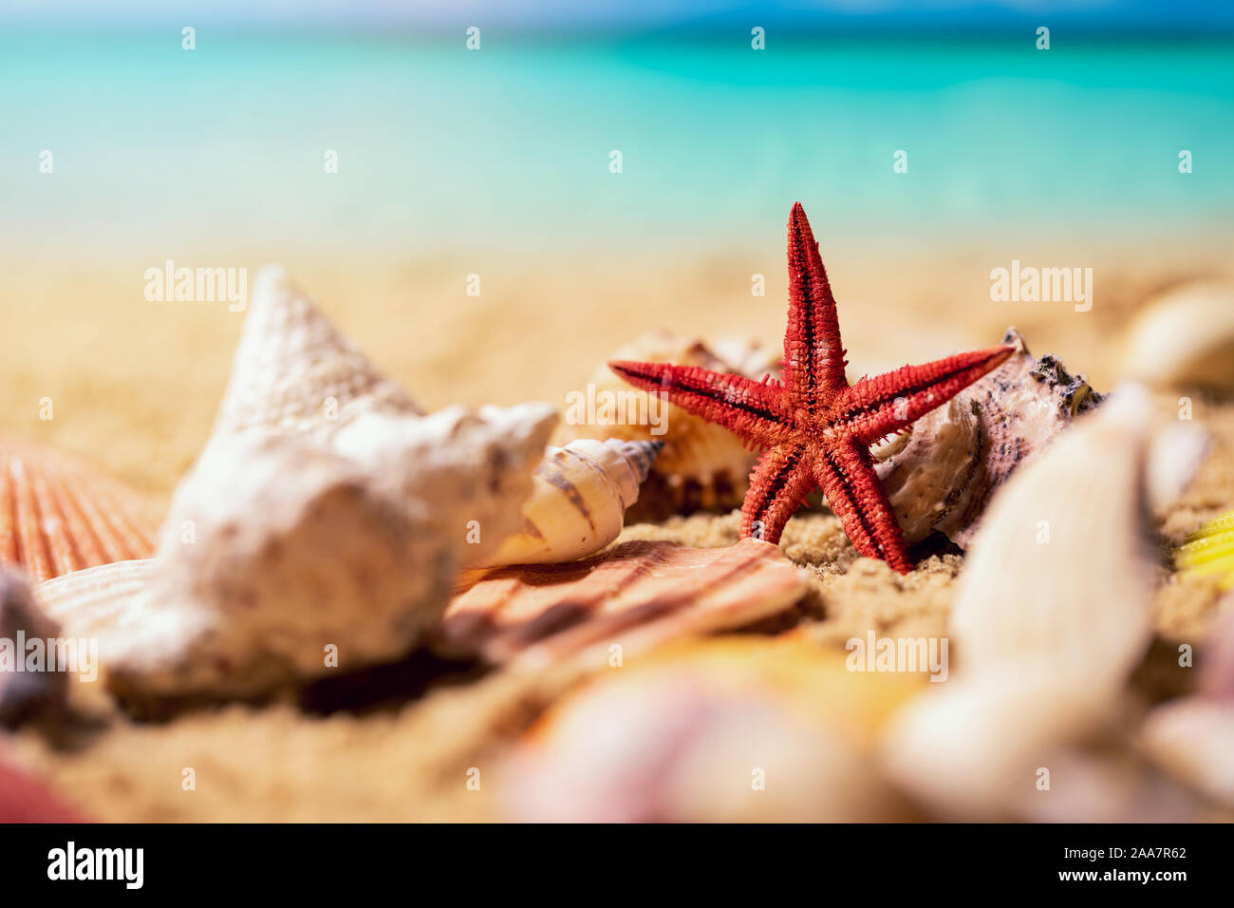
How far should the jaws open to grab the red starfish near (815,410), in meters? 0.055 meters
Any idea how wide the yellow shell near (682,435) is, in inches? 1.4 inches
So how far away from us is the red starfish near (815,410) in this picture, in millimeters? 189 millimeters
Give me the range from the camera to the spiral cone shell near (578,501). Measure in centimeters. 18.2 centimeters
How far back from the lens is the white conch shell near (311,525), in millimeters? 137 millimeters
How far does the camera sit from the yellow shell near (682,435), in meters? 0.223 meters
